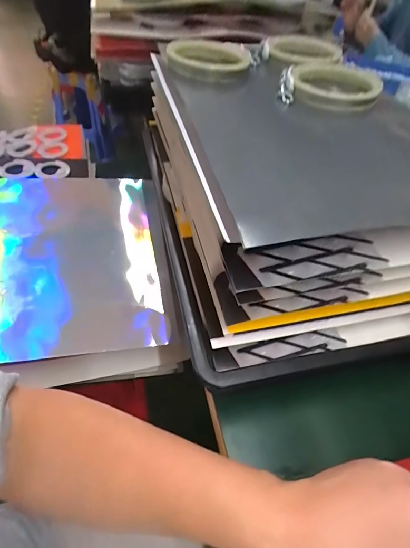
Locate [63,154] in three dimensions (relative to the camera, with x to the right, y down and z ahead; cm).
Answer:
(-64.3, -54.0, 146.3)

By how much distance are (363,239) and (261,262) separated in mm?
115

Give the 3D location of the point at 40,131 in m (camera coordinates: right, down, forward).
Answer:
(-0.726, -0.631, 1.425)

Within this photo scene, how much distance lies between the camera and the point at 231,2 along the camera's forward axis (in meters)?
0.69

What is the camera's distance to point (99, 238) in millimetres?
549

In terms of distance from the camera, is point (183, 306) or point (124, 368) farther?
point (124, 368)

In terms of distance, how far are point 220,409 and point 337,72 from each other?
1.623 feet

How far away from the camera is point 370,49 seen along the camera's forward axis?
1.18 meters

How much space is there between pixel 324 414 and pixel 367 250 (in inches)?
8.52

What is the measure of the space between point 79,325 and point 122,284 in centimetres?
9.0

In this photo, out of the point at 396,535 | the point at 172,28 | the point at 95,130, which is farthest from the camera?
the point at 95,130

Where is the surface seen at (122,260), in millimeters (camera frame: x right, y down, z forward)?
(-133, -22, 520)

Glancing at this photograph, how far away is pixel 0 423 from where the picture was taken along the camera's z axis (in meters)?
0.24

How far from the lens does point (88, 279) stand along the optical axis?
500 mm

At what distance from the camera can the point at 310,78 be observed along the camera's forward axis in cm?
46.9

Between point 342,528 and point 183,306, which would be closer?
point 342,528

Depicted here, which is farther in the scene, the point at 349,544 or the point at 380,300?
the point at 380,300

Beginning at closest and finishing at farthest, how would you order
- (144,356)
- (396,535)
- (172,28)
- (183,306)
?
1. (396,535)
2. (183,306)
3. (144,356)
4. (172,28)

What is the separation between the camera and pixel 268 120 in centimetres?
43.8

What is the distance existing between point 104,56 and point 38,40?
73.3cm

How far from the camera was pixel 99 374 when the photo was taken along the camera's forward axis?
477 millimetres

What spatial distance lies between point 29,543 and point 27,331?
24.3 centimetres

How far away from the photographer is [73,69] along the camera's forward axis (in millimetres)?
1343
